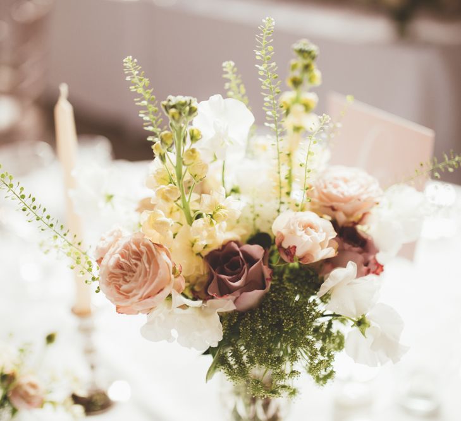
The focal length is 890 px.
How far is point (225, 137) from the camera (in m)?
0.754
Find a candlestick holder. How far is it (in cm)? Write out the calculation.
Position in the image: (93, 386)
Edge pixels: (85, 313), (95, 414)
Apparent span = √((95 - 85)² + (414 - 313)²) = 101 px
Actual span ≈ 11.4 cm
Depth = focal length × actual span / apparent span = 890 × 11.4 / 101 = 100.5 cm
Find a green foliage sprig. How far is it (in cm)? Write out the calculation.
Position in the image: (270, 89)
Edge pixels: (264, 19), (279, 211)
Apparent span = √((279 - 264)² + (211 - 19)²) = 193 px
Actual span ≈ 16.2 cm
Depth = focal length × actual span / apparent span = 890 × 16.2 / 193 = 74.7 cm
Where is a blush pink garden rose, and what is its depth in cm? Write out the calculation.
Position in the image: (138, 274)
Edge pixels: (100, 264), (183, 287)
Apparent span = √((183 - 100)² + (287 - 264)²) = 86 px
Actual span ≈ 7.0 cm
Depth = focal length × actual span / apparent span = 890 × 7.0 / 86 = 72.4 cm
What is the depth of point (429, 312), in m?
1.129
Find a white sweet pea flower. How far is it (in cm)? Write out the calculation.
Position in the image: (187, 322)
Edge pixels: (141, 327), (234, 308)
Apparent span = √((234 - 141)² + (327 - 308)²) = 95 px
Actual span ≈ 8.0 cm
Depth = focal length × actual span / apparent span = 890 × 8.0 / 95 = 74.9 cm
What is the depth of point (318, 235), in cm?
74.1
